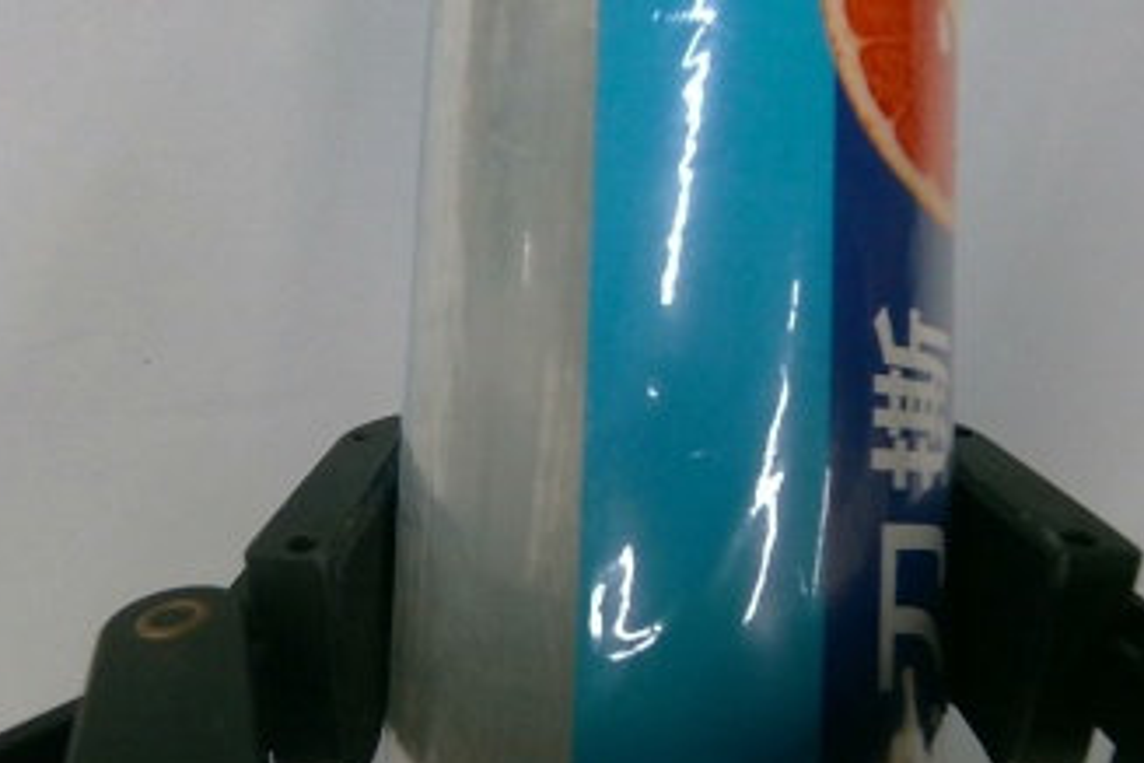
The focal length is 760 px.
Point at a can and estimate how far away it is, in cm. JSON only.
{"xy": [669, 663], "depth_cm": 5.6}
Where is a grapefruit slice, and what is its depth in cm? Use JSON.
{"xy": [890, 36], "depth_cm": 5.8}
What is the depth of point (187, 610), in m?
0.065
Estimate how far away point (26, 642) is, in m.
0.122
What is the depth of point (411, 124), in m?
0.122
